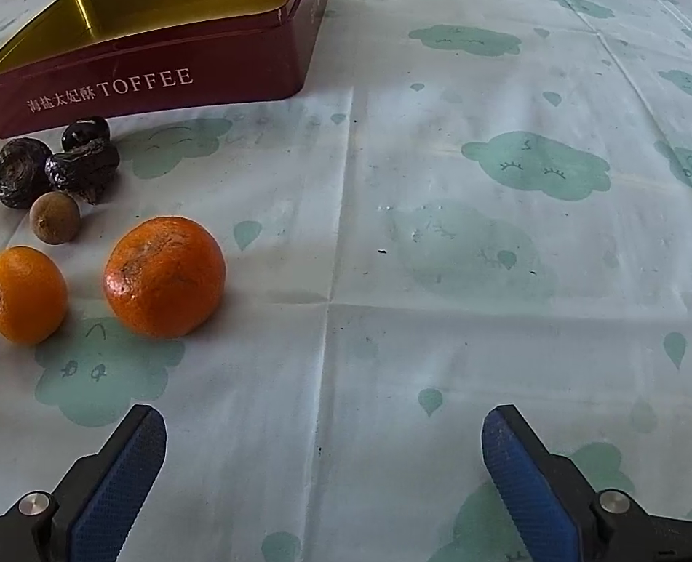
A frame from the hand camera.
<question>Please report the distance between the lens and the cloud-print tablecloth seen at (546, 246). Tell me briefly.</question>
<answer>Somewhere near 16.1 cm.</answer>
<question>As seen in the photo, which lies farther from the camera: the surface at (493, 470) or the surface at (78, 323)? Tell me briefly.</question>
<answer>Farther: the surface at (78, 323)</answer>
<question>Distance of the surface at (295, 350) from the lens? Answer in a sentence.</question>
<answer>The surface at (295, 350) sits about 14.3 cm away.</answer>
<question>Please report the distance between the lens and the surface at (602, 122). Tell me briefly.</question>
<answer>20.5 cm from the camera.</answer>
<question>Which one's nearer, the surface at (603, 18) or the surface at (577, 310)? Tell me briefly.</question>
<answer>Closer: the surface at (577, 310)</answer>
